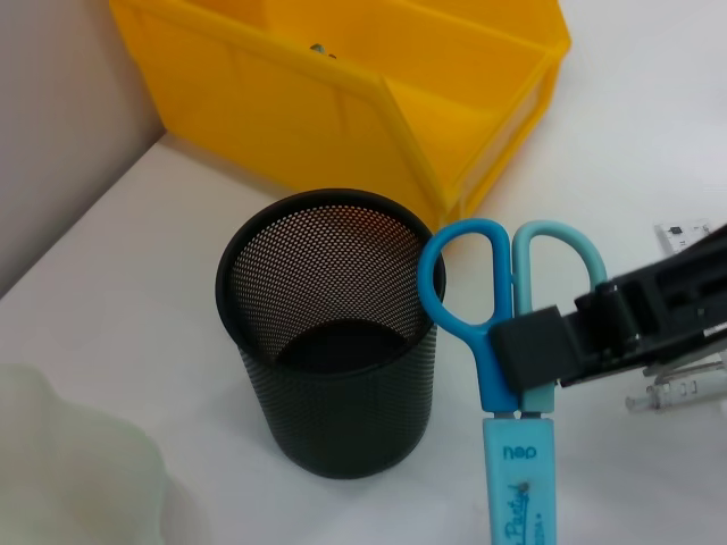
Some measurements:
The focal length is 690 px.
Prompt: Starting from the middle of the photo, should the arm slide left or right to touch the scissors?
Response: right

Prompt: Sharing only one half of the picture, left or right, which half would mostly leave out the scissors?
Response: left

